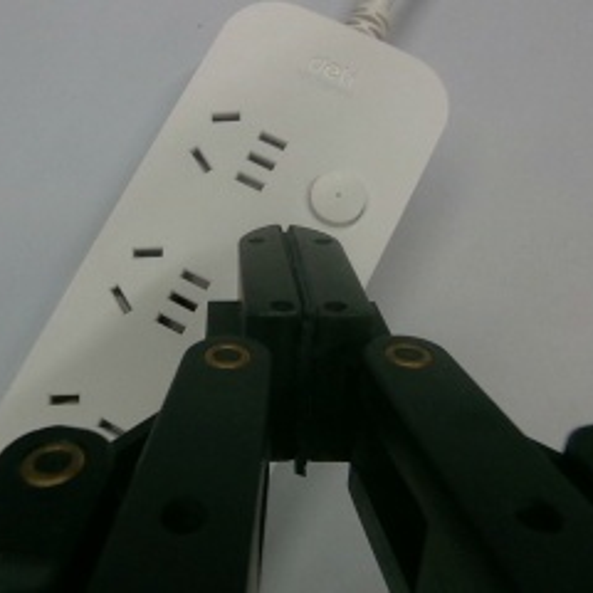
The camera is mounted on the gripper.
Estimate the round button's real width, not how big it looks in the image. 15 millimetres
